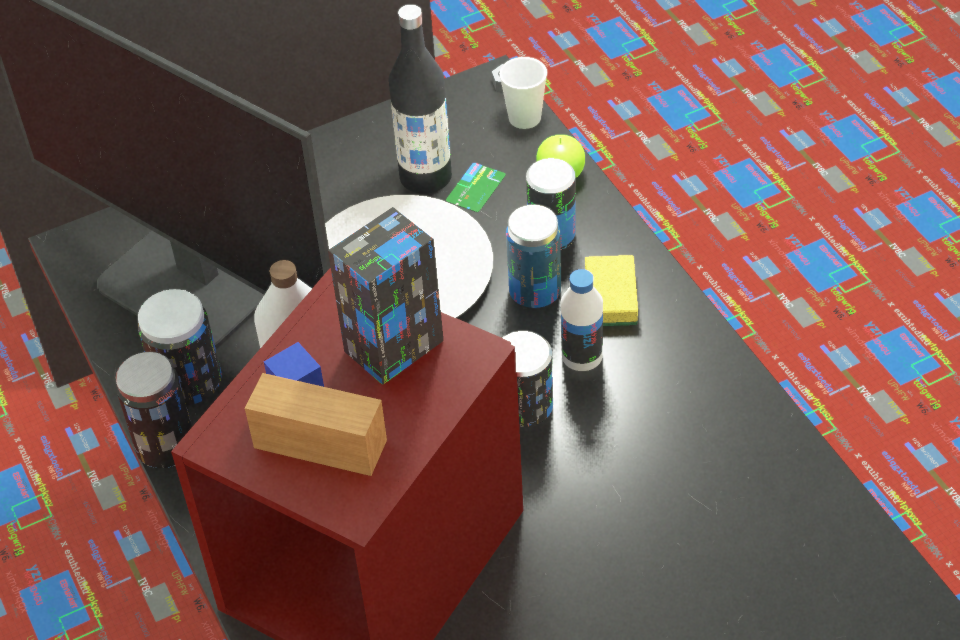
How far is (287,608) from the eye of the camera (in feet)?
6.936

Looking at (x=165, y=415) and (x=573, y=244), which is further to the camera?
(x=573, y=244)

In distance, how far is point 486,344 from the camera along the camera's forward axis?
77.63 inches

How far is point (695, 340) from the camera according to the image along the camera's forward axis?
2.371 m

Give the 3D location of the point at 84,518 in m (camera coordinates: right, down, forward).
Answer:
(-0.669, 0.336, 3.038)

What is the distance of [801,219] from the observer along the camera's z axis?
3.414m

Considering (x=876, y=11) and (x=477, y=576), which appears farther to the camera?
(x=876, y=11)

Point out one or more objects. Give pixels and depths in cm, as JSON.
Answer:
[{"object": "block", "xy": [316, 424], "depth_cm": 182.4}, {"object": "bottle", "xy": [582, 323], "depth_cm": 227.4}]

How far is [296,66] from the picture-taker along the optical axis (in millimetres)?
2982

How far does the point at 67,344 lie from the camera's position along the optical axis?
3.165 metres

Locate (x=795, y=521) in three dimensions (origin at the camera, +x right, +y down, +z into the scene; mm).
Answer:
(382, 244, 2178)

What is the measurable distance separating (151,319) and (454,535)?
0.509 meters

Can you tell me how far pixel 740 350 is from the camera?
2.356 m

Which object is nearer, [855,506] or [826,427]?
[855,506]

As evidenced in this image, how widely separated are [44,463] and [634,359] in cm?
124.1

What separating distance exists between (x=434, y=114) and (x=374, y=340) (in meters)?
0.655

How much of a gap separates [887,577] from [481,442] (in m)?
0.525

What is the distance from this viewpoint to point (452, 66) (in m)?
3.747
